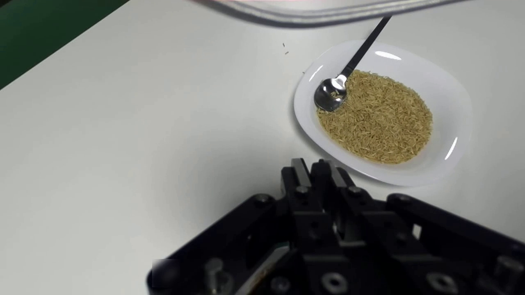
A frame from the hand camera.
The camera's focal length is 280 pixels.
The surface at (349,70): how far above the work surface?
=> It's 2cm up.
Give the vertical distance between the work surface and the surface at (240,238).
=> Its height is 21cm.
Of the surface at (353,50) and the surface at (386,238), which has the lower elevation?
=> It's the surface at (353,50).
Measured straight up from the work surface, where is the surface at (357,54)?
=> Its height is 3cm.
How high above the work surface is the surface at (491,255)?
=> Its height is 22cm.
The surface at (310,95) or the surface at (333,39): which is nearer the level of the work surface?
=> It's the surface at (333,39).
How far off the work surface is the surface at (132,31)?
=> Its height is 0cm.
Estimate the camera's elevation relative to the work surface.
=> It's 32cm up.
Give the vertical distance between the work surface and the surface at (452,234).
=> Its height is 22cm.
